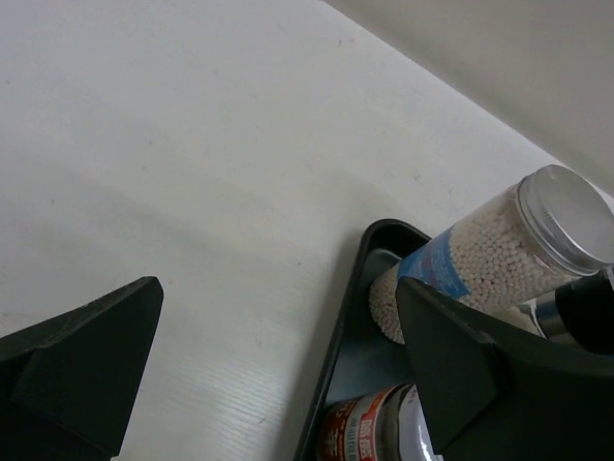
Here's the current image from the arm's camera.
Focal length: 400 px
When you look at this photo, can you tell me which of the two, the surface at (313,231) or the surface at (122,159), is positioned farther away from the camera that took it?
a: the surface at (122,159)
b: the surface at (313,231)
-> b
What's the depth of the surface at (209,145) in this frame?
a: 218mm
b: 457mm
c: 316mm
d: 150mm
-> c
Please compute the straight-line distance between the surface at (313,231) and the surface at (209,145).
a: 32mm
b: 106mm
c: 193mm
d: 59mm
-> b
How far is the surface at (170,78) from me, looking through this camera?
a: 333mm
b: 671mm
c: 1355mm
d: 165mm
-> a
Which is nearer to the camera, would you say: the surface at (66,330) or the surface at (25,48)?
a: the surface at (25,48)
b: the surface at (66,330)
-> b
